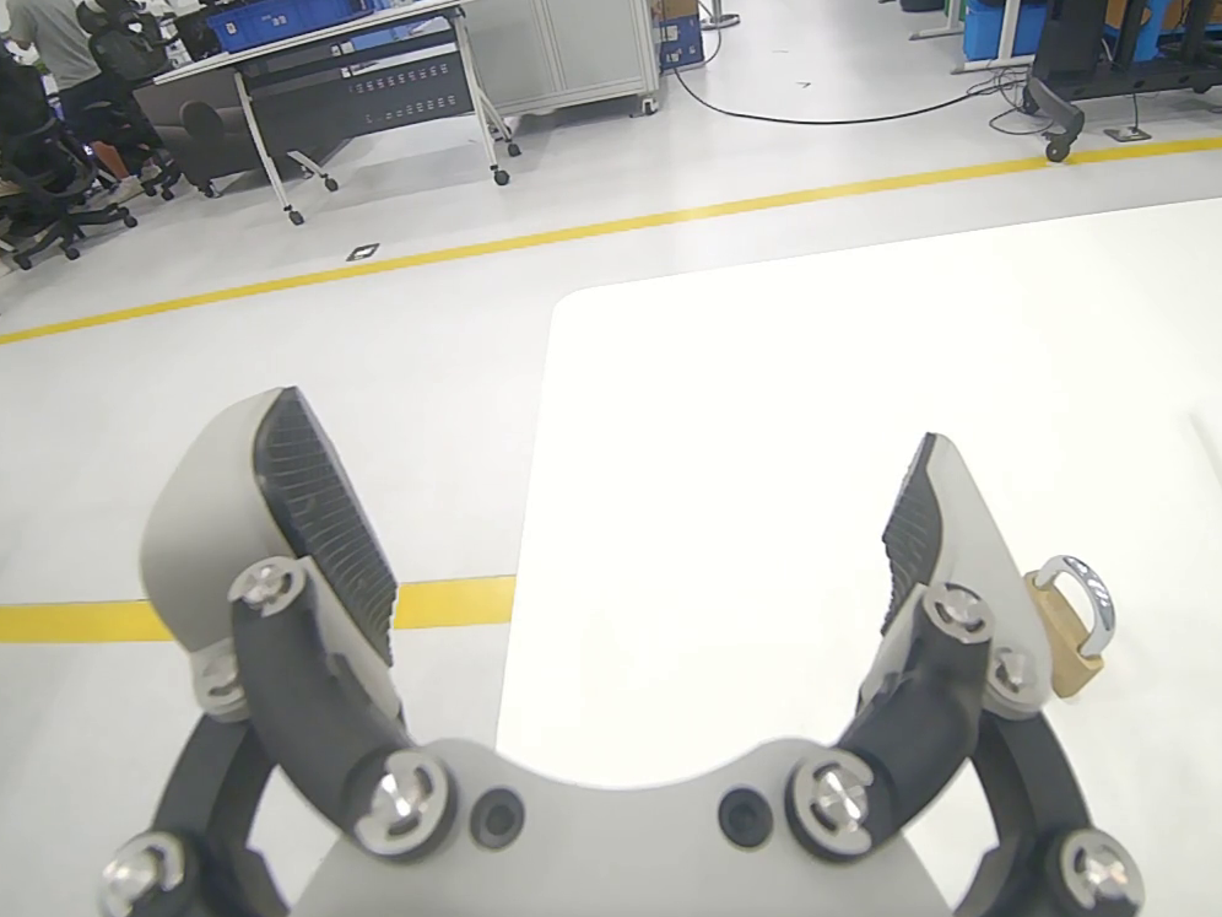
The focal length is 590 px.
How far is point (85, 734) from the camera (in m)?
1.188
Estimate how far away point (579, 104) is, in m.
3.343
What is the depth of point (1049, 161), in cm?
197.3
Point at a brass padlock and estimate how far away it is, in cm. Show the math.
Location: (1076, 648)
Opposite edges: (1059, 556), (1091, 679)
Size in pixels = √((1091 − 1059)² + (679 − 556)²) = 127 px
True size ≈ 5.1 cm
Distance from the camera = focal length × true size / size in pixels = 590 × 5.1 / 127 = 23.7 cm
